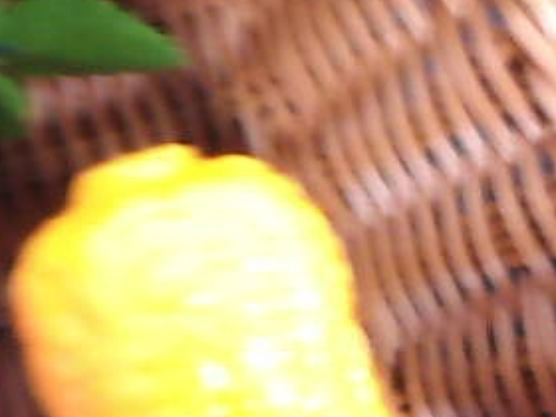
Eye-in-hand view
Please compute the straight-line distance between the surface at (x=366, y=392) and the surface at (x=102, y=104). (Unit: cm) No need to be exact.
About 8 centimetres
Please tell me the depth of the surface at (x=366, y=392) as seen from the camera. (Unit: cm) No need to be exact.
About 12 centimetres
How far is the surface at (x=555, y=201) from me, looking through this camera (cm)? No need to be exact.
About 13 centimetres
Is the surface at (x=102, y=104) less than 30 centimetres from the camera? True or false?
True
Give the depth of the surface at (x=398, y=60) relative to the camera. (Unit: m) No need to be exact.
About 0.15 metres
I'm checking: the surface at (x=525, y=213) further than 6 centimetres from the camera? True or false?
True
